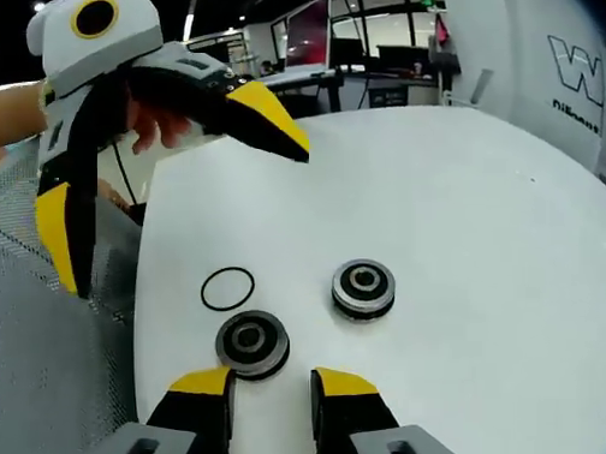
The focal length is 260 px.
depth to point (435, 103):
76.4 inches.
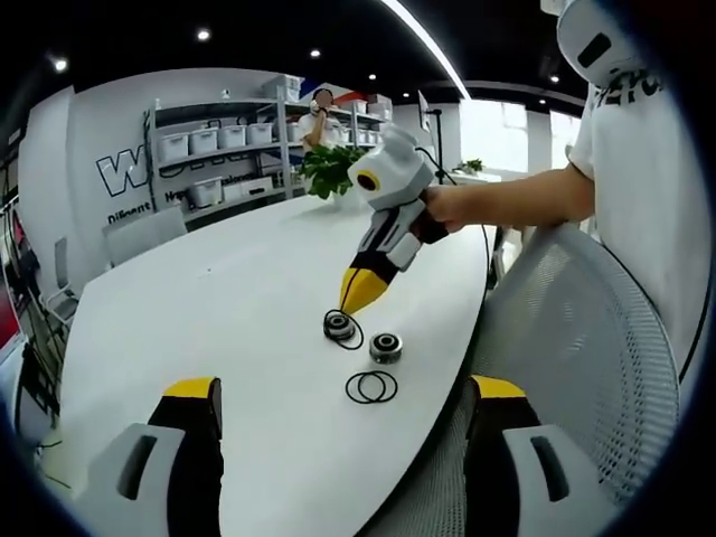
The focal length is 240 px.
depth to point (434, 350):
11.2 inches.
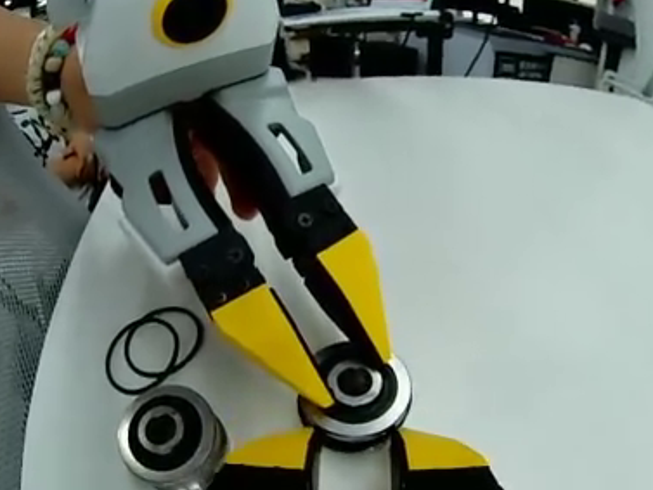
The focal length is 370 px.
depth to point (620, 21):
50.7 inches.
